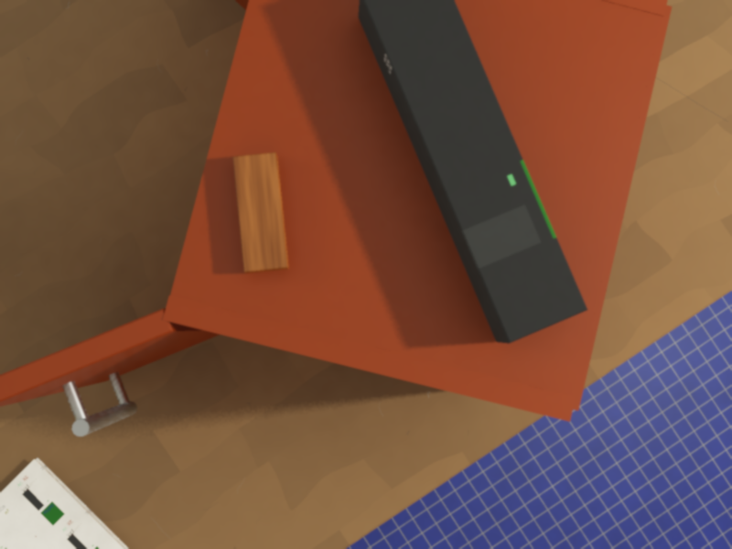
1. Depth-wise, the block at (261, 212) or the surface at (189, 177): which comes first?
The block at (261, 212)
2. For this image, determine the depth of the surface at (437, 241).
48.8 cm
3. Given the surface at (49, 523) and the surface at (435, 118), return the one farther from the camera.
The surface at (49, 523)
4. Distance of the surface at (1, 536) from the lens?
73.4 cm
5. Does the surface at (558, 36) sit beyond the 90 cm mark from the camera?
No
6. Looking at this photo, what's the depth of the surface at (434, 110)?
45.4 cm
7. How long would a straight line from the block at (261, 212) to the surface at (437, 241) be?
10.1 cm
